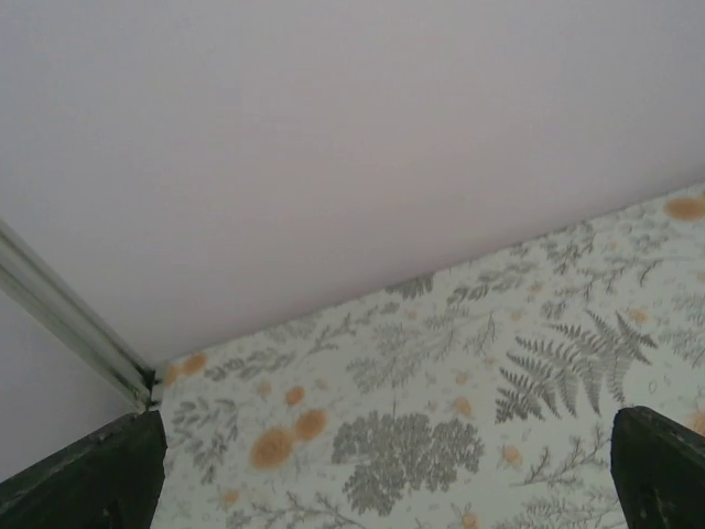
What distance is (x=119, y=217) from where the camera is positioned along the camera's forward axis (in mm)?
466

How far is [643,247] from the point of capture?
0.476 m

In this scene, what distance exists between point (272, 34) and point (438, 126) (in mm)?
171

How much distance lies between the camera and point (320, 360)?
0.497 metres

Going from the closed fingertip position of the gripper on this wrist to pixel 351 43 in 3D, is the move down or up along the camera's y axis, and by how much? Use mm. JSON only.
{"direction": "up", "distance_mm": 215}

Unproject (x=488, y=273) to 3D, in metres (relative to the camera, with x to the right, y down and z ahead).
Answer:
(0.149, 0.010, 0.513)

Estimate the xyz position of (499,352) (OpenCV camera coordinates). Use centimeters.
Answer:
(13.8, 8.2, 44.0)

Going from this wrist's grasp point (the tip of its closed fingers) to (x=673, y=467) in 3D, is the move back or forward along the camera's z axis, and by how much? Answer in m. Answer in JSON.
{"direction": "back", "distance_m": 0.024}

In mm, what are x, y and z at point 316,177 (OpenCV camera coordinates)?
(-34, -85, 470)

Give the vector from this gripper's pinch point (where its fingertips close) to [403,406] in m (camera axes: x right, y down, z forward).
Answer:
(0.040, 0.094, 0.335)

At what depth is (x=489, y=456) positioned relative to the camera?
0.374m

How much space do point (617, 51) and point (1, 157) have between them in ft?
1.791

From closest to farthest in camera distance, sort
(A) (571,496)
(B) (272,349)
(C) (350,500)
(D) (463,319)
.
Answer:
1. (A) (571,496)
2. (C) (350,500)
3. (D) (463,319)
4. (B) (272,349)

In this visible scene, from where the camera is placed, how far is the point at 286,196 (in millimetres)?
478

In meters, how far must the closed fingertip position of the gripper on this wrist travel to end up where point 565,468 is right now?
0.322

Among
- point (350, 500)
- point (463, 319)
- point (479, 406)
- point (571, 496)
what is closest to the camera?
point (571, 496)

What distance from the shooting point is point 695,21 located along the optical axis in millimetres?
413

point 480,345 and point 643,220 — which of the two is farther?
point 643,220

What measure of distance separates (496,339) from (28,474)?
1.396 ft

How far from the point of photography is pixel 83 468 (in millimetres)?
74

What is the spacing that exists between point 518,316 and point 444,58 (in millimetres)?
250

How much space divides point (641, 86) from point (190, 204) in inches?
17.92

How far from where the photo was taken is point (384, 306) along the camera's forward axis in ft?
1.721

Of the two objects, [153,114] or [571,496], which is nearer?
[571,496]

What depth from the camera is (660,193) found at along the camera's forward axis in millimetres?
533

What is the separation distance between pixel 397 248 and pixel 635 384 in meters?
0.266
